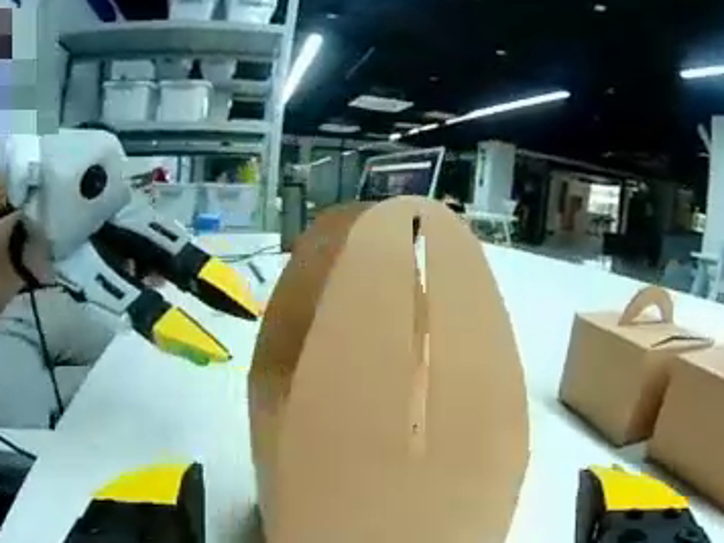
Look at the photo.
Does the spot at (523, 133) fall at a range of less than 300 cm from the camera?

no

